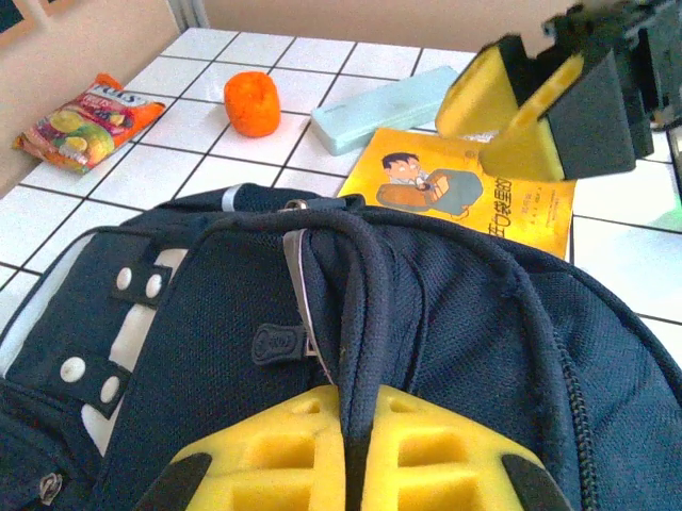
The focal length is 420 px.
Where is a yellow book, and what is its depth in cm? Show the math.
Pixel: (424, 175)
Edges: (361, 156), (571, 213)
Size in pixels = sqrt((571 - 361)^2 + (213 - 156)^2) = 218 px
True size ≈ 21.1 cm
Depth = focal length * true size / size in pixels = 420 * 21.1 / 218 = 40.7 cm
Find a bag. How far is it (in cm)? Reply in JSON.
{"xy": [315, 260], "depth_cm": 11.8}
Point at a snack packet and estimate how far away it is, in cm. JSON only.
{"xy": [86, 130], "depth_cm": 48.9}
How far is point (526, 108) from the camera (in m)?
0.20
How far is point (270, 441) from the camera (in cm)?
7.1
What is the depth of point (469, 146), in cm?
44.5
